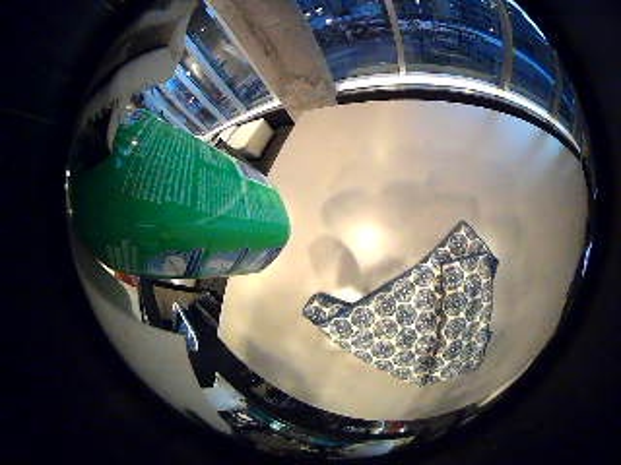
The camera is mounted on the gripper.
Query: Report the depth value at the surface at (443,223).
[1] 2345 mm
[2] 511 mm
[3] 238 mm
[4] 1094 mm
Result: [3] 238 mm
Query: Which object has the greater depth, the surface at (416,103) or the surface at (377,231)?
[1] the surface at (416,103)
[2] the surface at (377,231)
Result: [1] the surface at (416,103)
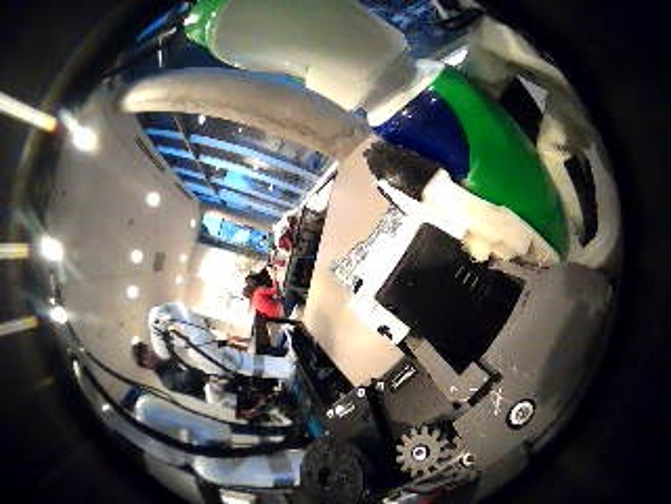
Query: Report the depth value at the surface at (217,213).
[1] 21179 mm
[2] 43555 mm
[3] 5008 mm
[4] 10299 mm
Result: [3] 5008 mm
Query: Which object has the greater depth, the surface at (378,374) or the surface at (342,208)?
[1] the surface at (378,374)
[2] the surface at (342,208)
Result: [2] the surface at (342,208)
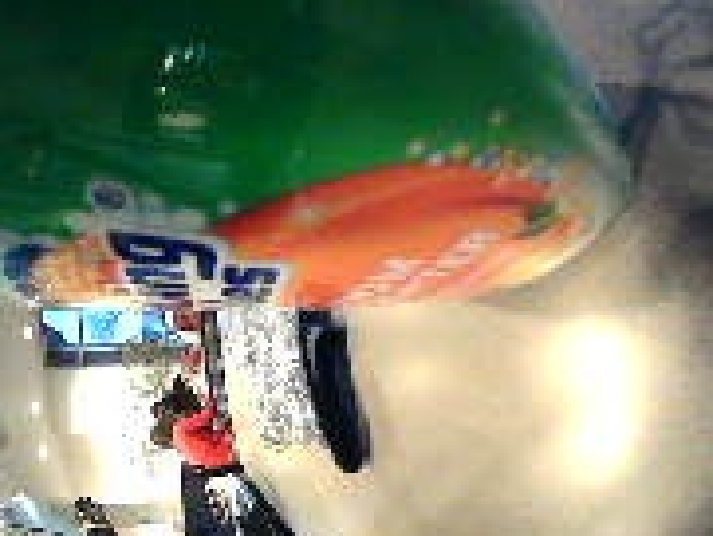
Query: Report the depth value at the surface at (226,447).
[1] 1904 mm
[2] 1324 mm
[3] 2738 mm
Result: [1] 1904 mm
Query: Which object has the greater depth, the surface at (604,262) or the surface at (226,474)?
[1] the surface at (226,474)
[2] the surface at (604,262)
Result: [1] the surface at (226,474)
